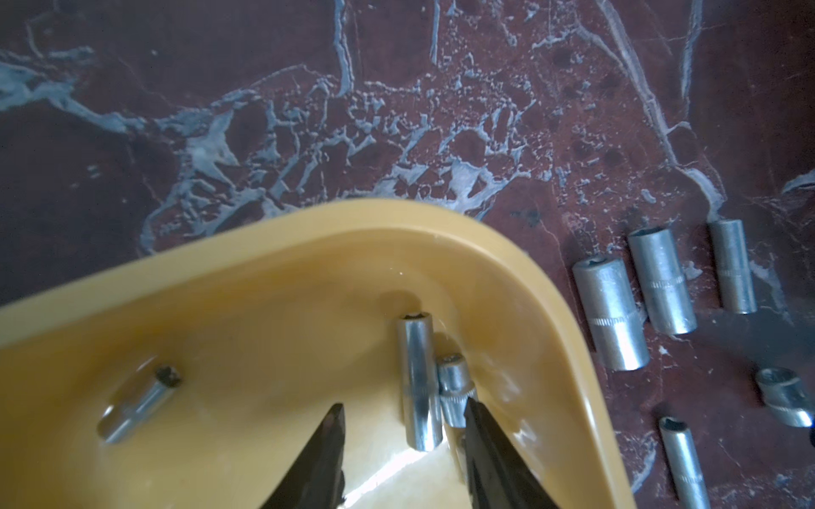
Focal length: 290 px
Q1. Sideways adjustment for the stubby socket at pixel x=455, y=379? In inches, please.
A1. right: 0.7 in

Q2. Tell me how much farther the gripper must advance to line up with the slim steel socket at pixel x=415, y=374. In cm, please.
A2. 1.6 cm

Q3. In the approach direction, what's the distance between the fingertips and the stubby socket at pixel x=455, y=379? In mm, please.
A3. 17 mm

